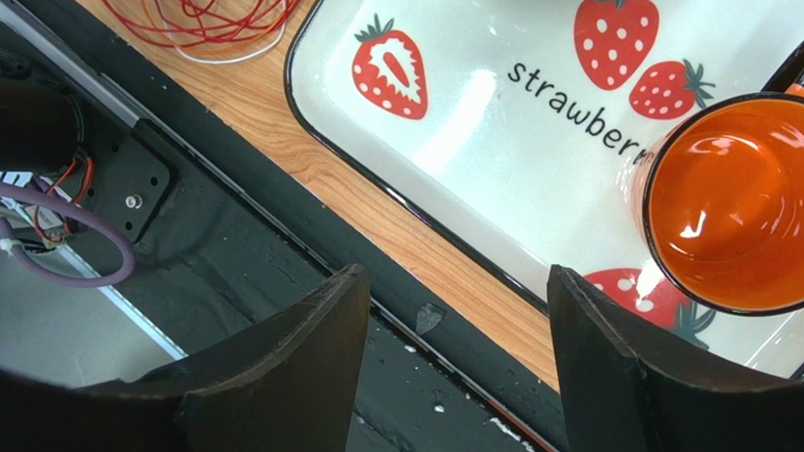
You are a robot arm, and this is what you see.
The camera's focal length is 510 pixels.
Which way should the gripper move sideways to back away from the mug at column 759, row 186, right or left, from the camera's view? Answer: left
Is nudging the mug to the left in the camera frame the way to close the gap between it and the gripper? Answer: yes
